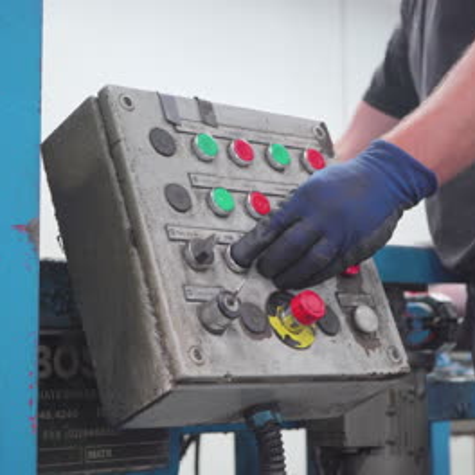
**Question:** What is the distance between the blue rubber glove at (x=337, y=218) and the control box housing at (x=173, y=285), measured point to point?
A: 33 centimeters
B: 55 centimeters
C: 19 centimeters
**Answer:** C: 19 centimeters

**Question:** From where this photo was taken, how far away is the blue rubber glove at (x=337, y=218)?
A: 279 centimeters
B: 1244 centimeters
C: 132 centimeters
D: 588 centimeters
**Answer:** C: 132 centimeters

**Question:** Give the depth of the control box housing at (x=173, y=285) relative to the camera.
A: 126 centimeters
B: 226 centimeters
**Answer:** A: 126 centimeters

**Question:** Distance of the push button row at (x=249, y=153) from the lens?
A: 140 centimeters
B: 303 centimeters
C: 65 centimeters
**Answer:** A: 140 centimeters

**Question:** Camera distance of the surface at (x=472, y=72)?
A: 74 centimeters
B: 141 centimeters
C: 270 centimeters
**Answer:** B: 141 centimeters

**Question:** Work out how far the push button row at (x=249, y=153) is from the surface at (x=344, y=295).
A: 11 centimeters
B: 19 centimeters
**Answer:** B: 19 centimeters

